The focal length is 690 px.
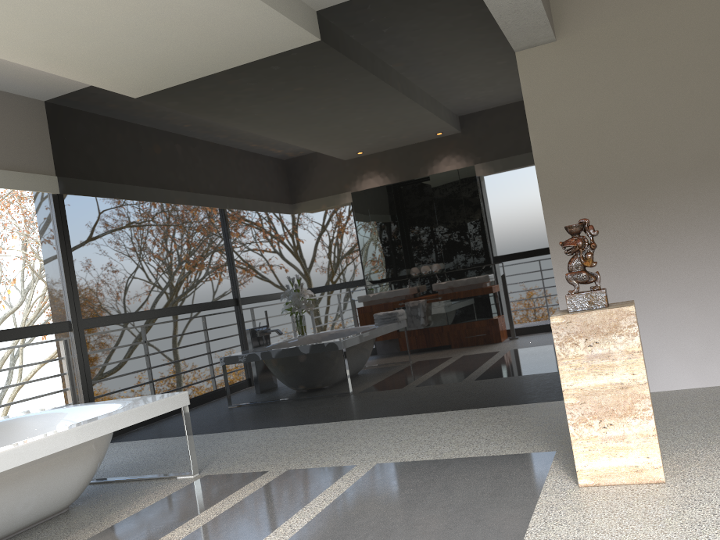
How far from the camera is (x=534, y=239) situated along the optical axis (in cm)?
456

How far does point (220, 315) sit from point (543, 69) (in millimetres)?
2990

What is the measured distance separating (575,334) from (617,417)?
0.36m

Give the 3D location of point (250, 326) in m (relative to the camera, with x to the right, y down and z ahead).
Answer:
(-0.85, 0.43, 5.37)

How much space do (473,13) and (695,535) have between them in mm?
3587

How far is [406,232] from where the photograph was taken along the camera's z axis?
4880mm

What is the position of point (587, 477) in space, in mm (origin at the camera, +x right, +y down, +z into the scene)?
(914, 832, 2774)

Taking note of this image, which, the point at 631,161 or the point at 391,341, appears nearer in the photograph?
the point at 631,161

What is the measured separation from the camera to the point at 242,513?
10.6ft

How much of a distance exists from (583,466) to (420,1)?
132 inches

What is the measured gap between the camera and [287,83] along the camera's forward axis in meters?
5.19

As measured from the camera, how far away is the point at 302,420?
523 centimetres

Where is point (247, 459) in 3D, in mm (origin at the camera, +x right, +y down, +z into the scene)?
(-708, 1190, 4372)

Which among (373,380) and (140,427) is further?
(140,427)

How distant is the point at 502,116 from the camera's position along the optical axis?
4609 millimetres

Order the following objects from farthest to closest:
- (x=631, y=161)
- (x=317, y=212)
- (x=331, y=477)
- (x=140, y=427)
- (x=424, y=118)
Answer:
(x=140, y=427) > (x=317, y=212) > (x=424, y=118) > (x=631, y=161) > (x=331, y=477)

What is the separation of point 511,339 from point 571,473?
1.71m

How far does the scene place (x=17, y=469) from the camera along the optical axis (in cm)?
328

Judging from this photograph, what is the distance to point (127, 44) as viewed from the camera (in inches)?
181

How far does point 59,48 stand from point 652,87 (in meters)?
3.76

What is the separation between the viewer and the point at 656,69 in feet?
13.9

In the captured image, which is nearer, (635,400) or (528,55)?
(635,400)

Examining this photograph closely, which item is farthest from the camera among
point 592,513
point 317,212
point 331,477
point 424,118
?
point 317,212
